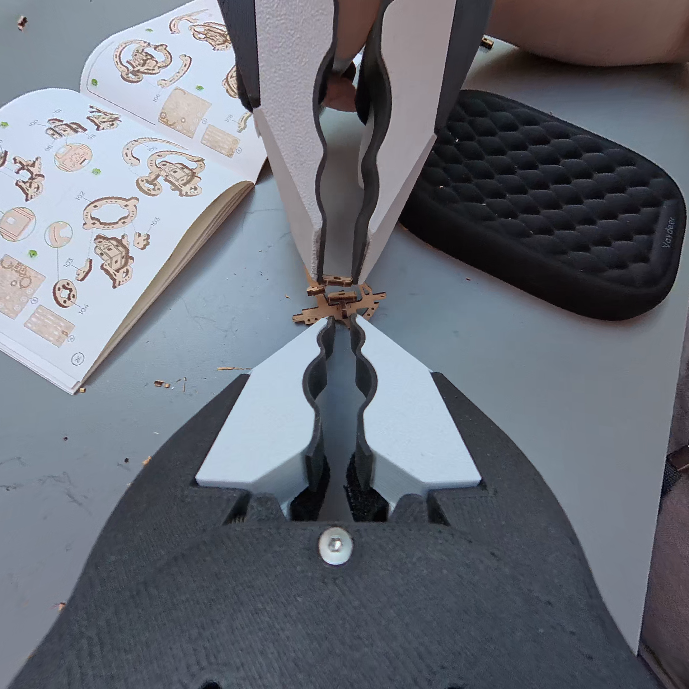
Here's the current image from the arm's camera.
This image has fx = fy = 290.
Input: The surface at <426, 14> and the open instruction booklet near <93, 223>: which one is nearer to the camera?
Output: the surface at <426, 14>
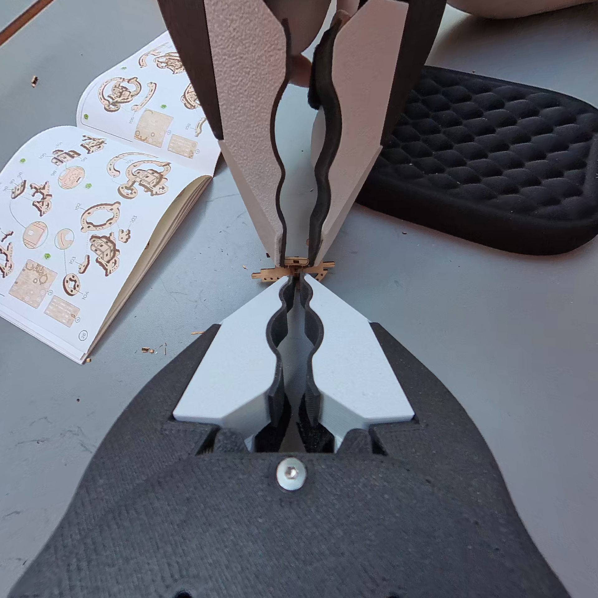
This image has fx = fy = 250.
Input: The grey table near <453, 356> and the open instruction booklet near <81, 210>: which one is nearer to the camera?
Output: the grey table
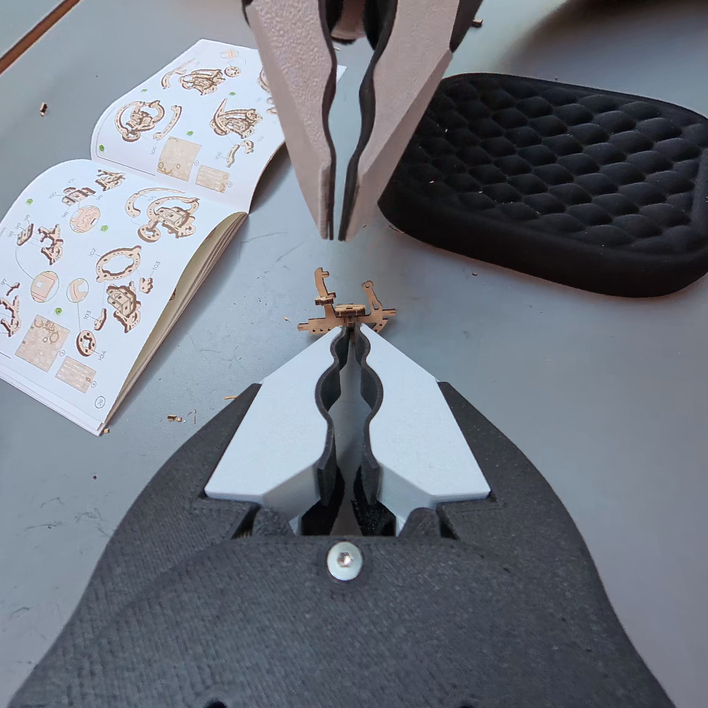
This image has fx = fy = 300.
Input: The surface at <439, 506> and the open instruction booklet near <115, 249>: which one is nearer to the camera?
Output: the surface at <439, 506>
